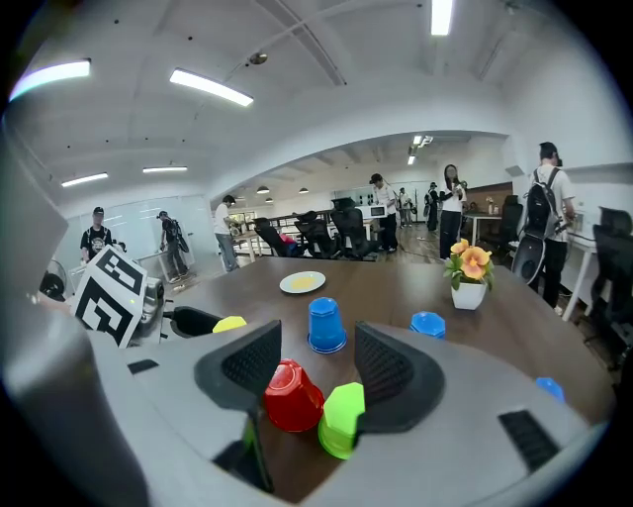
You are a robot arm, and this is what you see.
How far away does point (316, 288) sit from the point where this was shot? 0.454 m
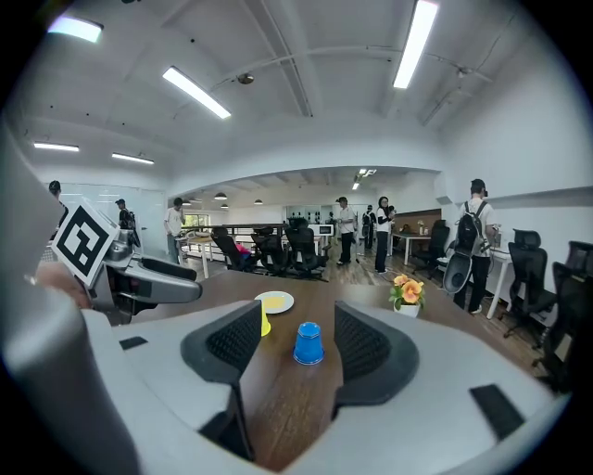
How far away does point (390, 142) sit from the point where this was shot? 2.075 m
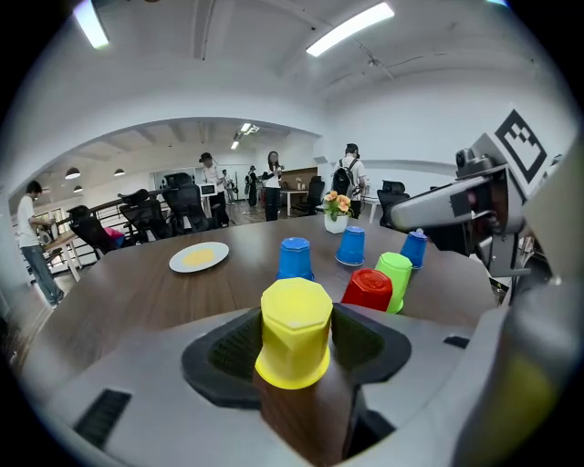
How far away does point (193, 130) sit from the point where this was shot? 3.917 m
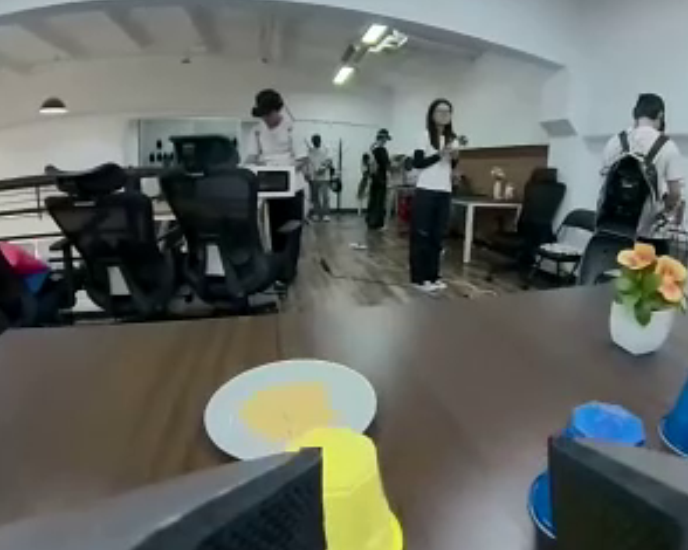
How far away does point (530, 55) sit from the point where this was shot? 2.361 m
